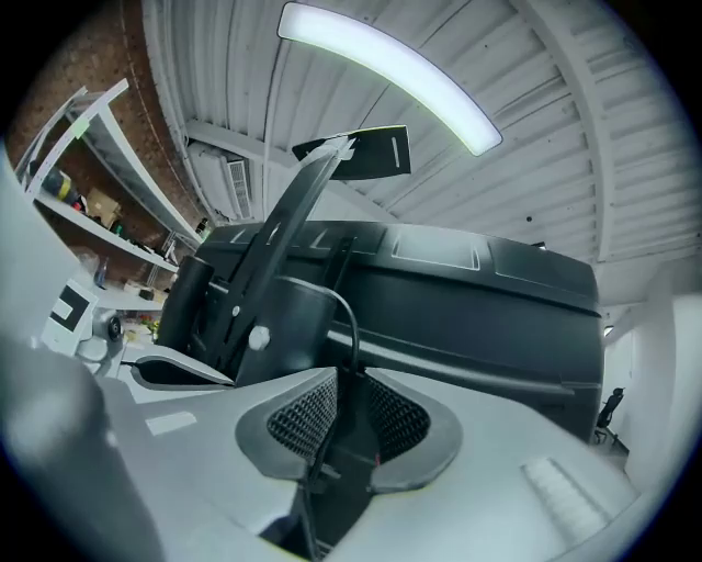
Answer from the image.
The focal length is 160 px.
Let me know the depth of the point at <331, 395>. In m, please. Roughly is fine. 0.09 m
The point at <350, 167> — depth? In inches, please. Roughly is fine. 13 in
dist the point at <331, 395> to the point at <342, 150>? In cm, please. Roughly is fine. 31 cm
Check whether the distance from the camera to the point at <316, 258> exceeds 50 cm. No
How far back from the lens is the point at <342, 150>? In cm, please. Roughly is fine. 22 cm
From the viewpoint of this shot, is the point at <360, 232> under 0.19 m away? No
